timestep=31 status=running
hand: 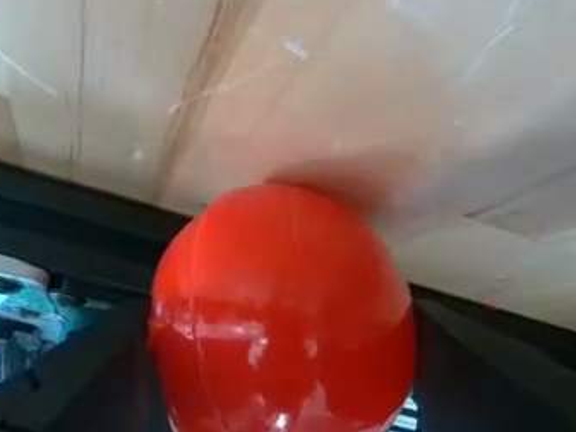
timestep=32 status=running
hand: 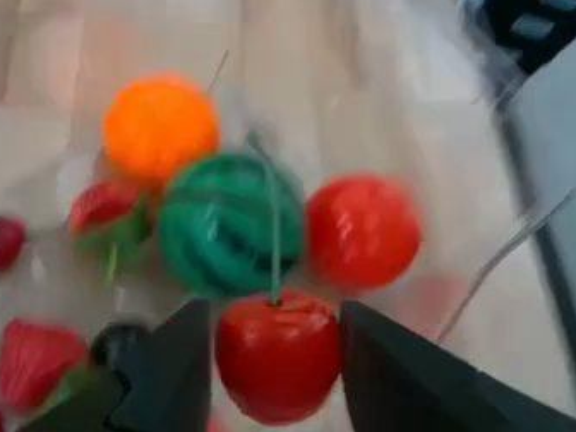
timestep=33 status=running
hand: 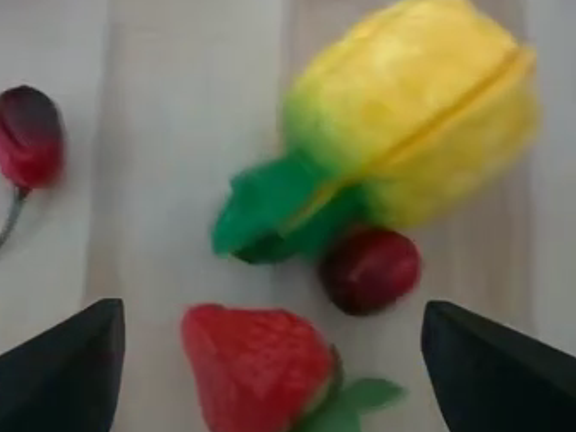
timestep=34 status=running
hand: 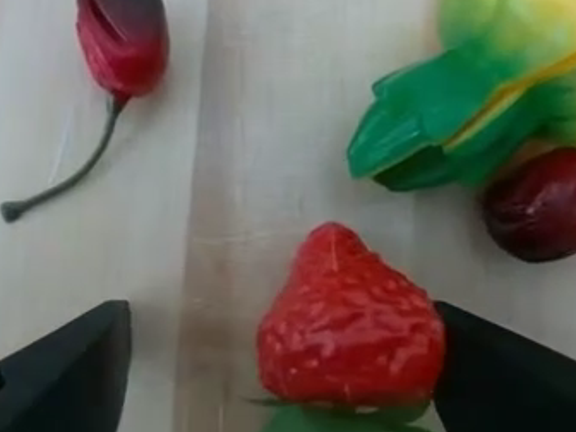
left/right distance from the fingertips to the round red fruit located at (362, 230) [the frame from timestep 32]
Just about 1.9 in to the right.

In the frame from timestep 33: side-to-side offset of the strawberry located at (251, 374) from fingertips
0.2 in to the left.

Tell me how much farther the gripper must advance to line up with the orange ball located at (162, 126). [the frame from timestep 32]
5.4 in along the approach axis.

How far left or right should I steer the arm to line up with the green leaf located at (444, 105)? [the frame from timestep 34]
Estimate: 1.0 in to the right.

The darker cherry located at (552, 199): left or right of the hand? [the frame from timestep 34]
Should be right.

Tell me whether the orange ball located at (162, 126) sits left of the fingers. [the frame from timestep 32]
yes

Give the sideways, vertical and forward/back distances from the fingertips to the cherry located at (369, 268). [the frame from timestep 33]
To get to the cherry located at (369, 268): 0.9 in to the right, 0.1 in up and 0.9 in forward.

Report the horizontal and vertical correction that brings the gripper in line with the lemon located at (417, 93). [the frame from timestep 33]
1.1 in to the right and 1.7 in up in the end effector's frame.

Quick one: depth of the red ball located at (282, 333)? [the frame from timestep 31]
About 3.4 in.

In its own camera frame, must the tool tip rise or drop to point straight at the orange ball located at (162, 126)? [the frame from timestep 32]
The gripper should go up.

